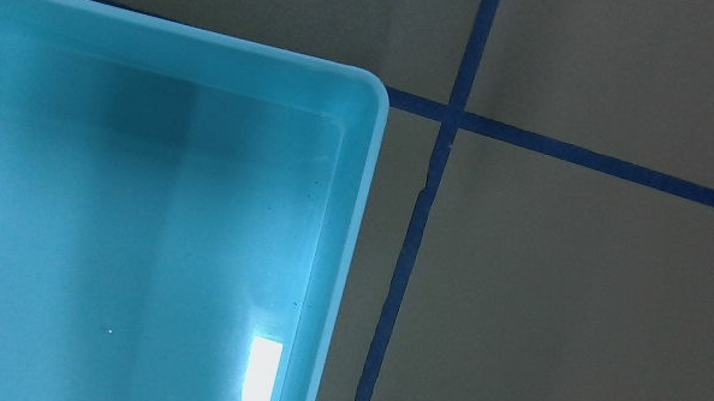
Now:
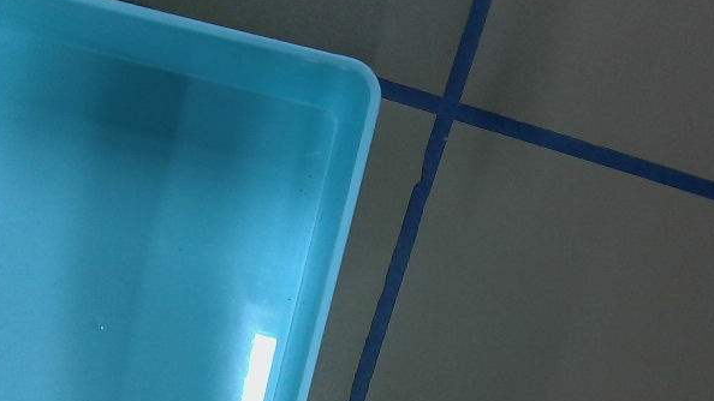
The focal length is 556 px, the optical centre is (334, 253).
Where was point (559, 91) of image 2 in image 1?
[562, 100]
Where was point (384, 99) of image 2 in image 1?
[391, 107]
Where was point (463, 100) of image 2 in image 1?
[467, 108]
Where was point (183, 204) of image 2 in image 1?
[191, 209]
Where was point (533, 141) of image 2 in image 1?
[536, 148]
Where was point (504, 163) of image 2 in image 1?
[508, 171]
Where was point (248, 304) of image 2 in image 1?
[254, 308]
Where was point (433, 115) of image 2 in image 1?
[438, 123]
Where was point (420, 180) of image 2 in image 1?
[424, 187]
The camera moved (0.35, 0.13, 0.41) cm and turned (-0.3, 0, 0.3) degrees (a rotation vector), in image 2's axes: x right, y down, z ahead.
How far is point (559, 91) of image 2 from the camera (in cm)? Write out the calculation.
In image 1: (562, 100)
Lens distortion: small
With the camera's turn undone = (562, 100) rotated by (0.3, 0, -0.3) degrees = (562, 96)
Shift in y = 96 - 91 = 5 px, too small to triangulate
Depth by eye ≈ 32.4 cm
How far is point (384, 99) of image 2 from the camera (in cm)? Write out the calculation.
In image 1: (391, 107)
Lens distortion: small
With the camera's turn undone = (391, 107) rotated by (0.3, 0, -0.3) degrees = (390, 104)
Shift in x = 390 - 384 = 6 px, too small to triangulate
Depth by eye ≈ 32.1 cm
